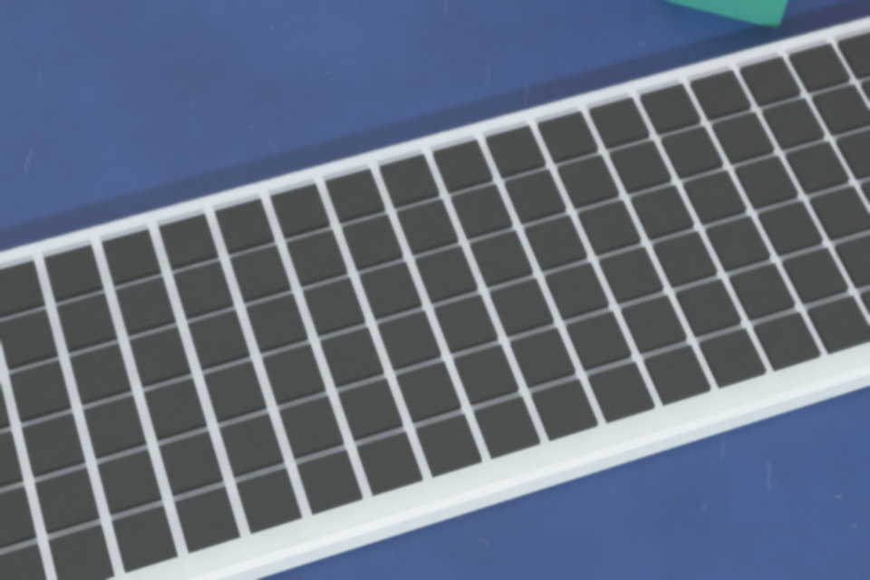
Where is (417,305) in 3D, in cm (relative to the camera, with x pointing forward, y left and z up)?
(50.9, 0.6, -0.5)

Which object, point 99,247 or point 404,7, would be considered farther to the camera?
point 404,7

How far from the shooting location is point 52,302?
0.509 meters

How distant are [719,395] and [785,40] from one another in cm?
14.5

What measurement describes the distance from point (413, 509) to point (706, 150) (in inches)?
6.38

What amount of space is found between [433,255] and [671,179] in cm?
8.7

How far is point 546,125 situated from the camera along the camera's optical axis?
1.781 ft

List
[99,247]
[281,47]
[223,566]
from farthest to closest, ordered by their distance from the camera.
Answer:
[281,47] → [99,247] → [223,566]

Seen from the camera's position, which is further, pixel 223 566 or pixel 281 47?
pixel 281 47

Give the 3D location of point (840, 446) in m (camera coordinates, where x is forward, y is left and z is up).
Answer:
(0.506, -0.129, -0.050)

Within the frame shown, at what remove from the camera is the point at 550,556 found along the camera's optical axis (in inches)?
19.12

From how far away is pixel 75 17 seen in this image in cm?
58.2

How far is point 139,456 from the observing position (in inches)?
18.92

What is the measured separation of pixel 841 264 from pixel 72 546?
260 millimetres

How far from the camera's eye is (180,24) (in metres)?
0.582

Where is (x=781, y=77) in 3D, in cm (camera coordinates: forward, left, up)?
(55.5, -12.1, 7.4)

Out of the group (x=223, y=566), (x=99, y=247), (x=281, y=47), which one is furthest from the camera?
(x=281, y=47)

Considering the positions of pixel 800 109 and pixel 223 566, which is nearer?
pixel 223 566

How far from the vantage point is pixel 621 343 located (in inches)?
19.79

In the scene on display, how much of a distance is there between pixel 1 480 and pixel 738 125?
0.269m

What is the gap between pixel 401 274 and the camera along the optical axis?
0.513m

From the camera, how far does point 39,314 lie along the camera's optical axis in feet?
1.652

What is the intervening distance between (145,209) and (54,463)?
0.103 m
